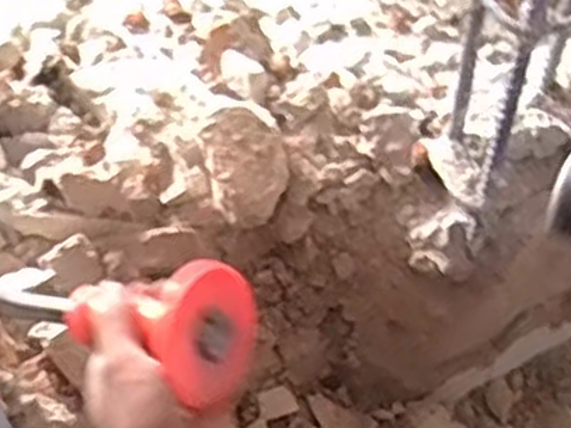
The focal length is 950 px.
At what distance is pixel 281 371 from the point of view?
0.83 metres

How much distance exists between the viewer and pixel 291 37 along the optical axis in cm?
124.3

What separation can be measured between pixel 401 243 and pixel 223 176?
166mm

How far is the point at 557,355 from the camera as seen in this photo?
94.1cm

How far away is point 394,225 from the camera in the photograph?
811 millimetres

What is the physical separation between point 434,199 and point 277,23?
1.836 feet

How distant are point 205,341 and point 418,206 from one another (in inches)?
13.32

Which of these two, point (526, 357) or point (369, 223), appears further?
point (526, 357)

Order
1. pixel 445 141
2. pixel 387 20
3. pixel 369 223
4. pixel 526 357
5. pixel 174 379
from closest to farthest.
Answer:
pixel 174 379
pixel 445 141
pixel 369 223
pixel 526 357
pixel 387 20

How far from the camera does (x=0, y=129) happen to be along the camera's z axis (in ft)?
2.91

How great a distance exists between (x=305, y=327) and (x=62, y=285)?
20.6cm

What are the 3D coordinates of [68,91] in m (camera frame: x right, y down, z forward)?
(-0.202, -0.113, 0.916)

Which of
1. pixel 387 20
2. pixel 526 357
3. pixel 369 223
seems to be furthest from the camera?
pixel 387 20

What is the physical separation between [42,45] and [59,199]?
0.29 meters

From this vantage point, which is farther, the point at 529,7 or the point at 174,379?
the point at 529,7

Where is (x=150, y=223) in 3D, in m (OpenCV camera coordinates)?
(-0.109, 0.009, 0.784)

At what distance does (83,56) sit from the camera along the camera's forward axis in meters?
0.96

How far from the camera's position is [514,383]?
92.6 cm

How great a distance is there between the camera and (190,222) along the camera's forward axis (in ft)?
2.58

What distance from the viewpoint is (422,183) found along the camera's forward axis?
791 mm

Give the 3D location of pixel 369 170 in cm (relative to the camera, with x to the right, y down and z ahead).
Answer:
(7.1, -3.7, 80.3)

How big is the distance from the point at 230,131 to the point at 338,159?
3.95 inches

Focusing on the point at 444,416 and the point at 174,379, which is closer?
the point at 174,379
